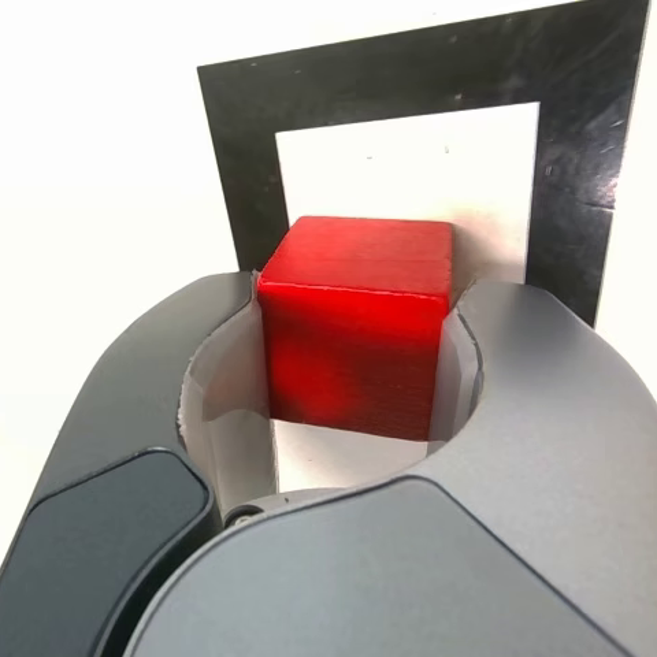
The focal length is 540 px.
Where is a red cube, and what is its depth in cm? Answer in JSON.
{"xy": [355, 290], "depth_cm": 10.6}
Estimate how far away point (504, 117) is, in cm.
12.1
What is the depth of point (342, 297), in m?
0.107
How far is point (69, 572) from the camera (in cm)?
6.1
